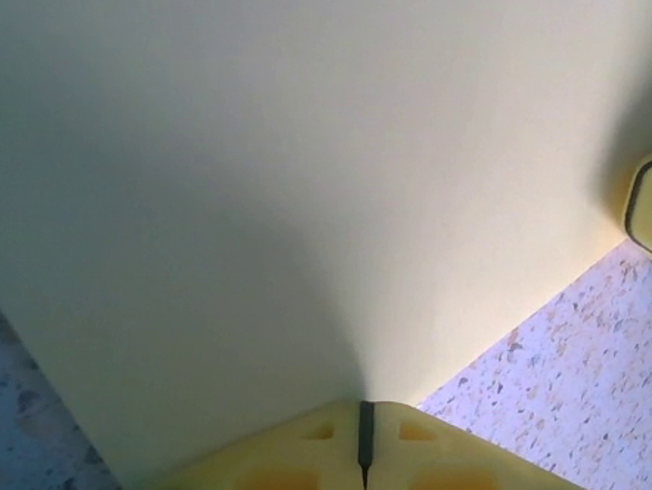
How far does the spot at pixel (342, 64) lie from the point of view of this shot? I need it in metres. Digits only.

0.071

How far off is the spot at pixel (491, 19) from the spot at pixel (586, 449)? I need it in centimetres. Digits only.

12.5

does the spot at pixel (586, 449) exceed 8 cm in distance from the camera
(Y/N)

Y

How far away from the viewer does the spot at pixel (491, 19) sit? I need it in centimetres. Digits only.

8.3

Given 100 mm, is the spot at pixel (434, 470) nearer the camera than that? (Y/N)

Y

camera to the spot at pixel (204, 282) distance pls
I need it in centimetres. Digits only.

7.1

